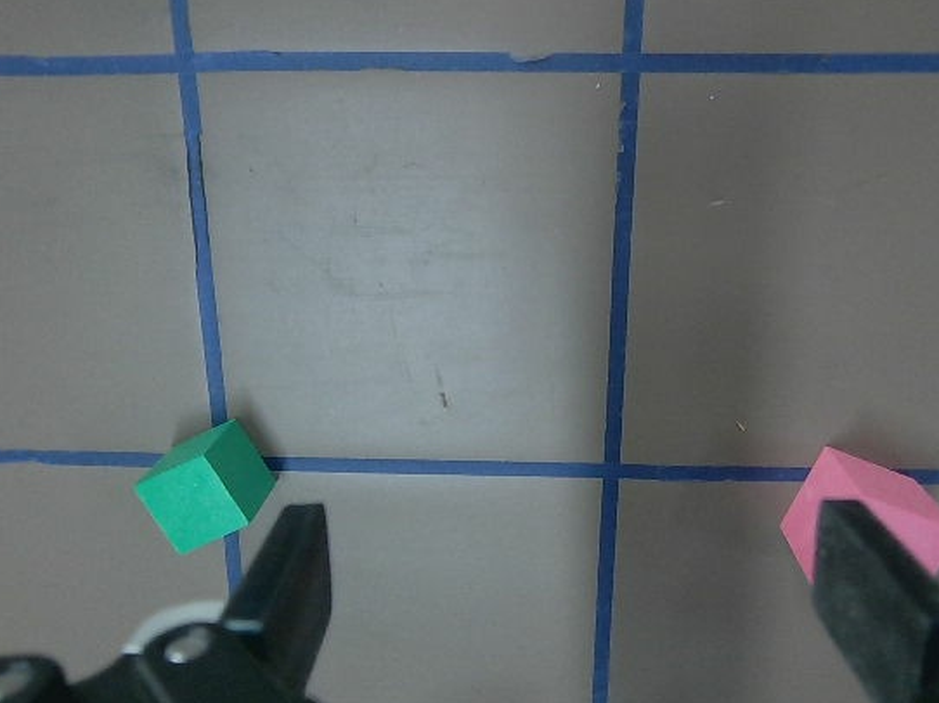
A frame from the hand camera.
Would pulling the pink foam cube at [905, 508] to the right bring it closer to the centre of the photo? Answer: no
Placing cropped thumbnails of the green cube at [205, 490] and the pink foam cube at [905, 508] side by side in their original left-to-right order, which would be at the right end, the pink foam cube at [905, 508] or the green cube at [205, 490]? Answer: the pink foam cube
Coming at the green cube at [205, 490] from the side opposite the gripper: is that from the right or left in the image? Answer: left
